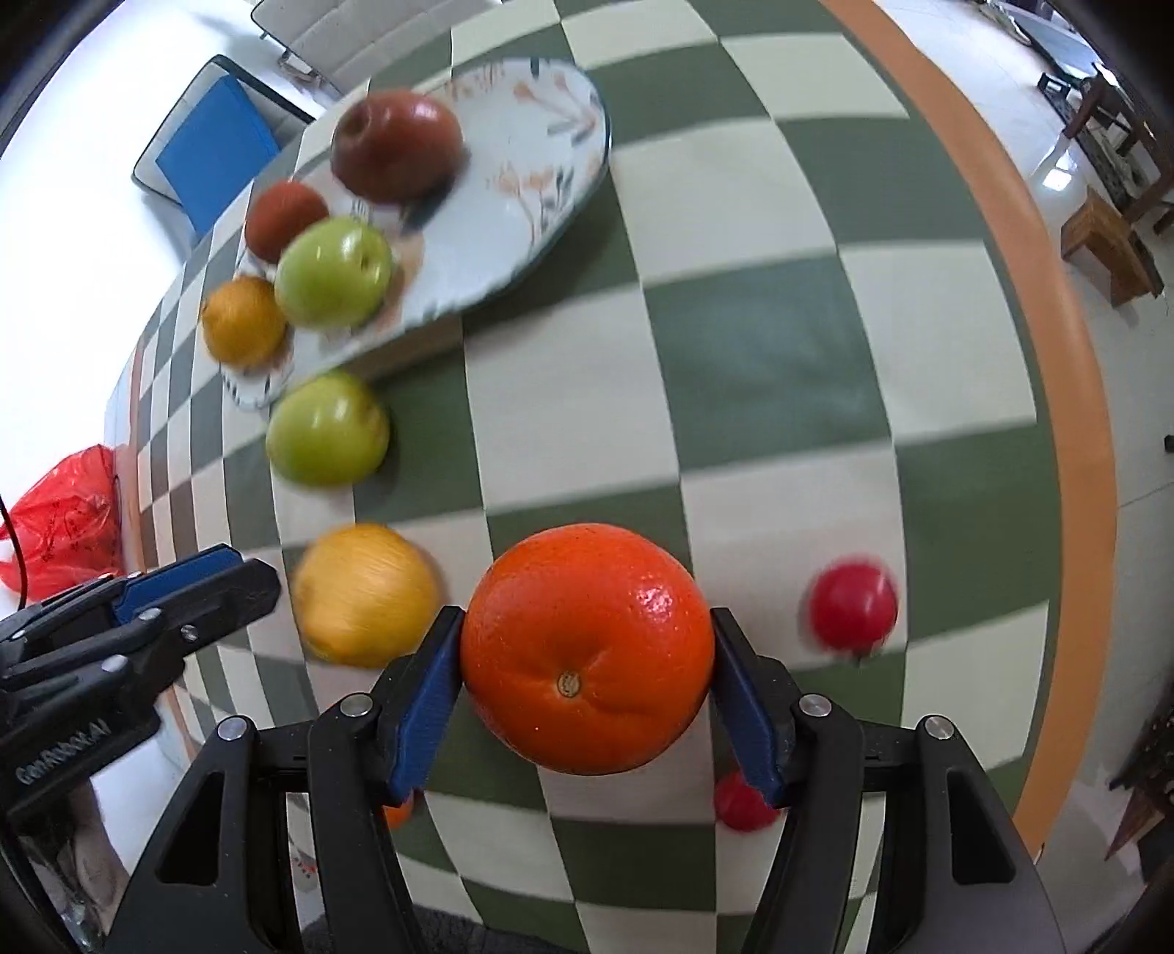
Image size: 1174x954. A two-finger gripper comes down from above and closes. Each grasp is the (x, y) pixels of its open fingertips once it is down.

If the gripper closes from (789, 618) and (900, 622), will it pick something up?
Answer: Yes

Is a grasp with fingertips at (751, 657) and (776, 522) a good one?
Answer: No

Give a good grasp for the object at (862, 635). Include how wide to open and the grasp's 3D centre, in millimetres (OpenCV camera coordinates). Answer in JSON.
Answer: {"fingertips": [[792, 658], [901, 547]], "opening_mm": 54, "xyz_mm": [90, 36, 132]}

